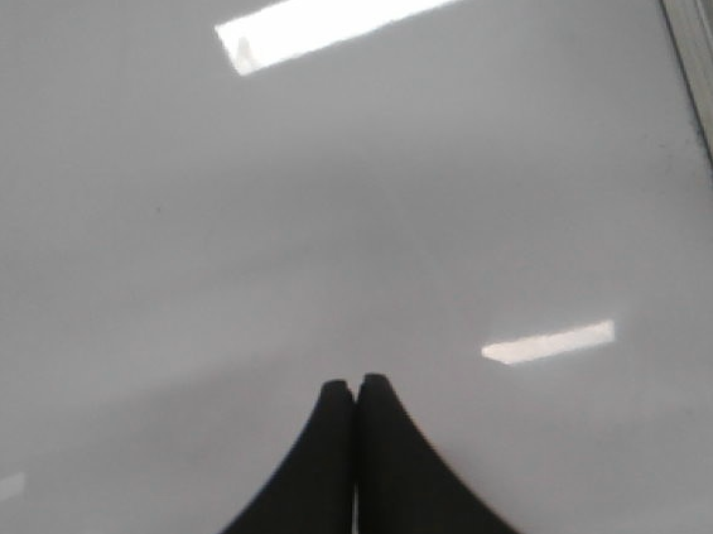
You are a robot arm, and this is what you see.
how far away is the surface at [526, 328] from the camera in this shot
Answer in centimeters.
18 cm.
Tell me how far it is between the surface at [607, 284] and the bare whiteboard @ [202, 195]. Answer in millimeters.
126 mm.
